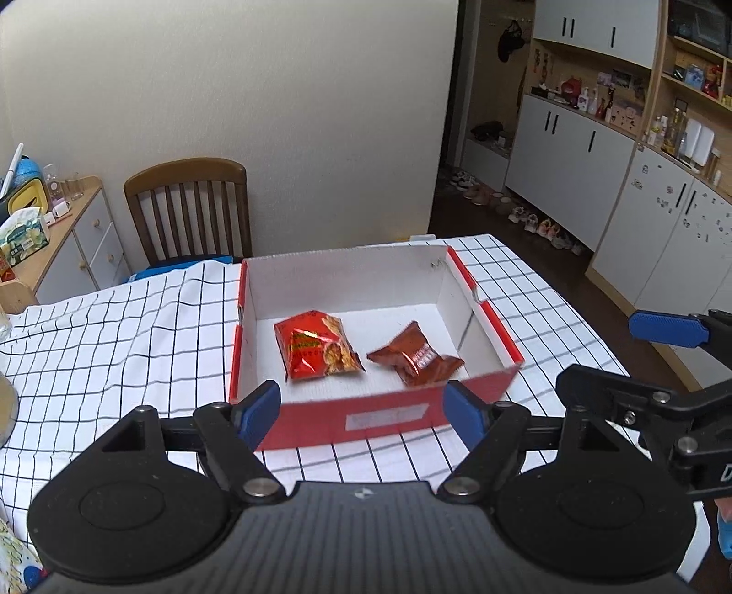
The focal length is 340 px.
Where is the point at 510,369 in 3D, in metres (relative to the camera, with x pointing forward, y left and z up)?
(0.305, -0.143, -0.063)

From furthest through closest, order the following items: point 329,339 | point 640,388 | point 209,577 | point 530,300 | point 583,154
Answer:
point 583,154, point 530,300, point 329,339, point 640,388, point 209,577

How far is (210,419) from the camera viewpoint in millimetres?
87

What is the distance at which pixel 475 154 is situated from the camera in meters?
2.69

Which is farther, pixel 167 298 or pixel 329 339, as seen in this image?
pixel 167 298

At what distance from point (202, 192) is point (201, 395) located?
87.9 cm

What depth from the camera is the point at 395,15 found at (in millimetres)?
832

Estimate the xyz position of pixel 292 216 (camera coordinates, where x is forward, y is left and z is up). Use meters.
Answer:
(1.253, 0.263, 0.336)

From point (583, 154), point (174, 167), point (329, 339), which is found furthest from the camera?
point (583, 154)

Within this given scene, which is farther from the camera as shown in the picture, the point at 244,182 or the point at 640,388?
the point at 244,182

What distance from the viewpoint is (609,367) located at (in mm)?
435

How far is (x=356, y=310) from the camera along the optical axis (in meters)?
0.50

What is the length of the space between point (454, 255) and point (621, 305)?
1.92 meters

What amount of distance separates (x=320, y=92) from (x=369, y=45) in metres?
0.24

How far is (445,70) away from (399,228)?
0.71 metres

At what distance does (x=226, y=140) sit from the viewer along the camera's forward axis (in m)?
0.97

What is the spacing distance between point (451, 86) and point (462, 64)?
25.0 centimetres

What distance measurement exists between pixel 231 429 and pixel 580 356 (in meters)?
0.53

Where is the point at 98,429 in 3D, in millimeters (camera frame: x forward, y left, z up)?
(315, 332, -158)

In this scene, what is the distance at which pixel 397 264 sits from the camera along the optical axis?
0.46m

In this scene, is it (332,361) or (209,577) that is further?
(332,361)

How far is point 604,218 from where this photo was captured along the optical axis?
1667mm

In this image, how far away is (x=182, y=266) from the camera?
1058 millimetres
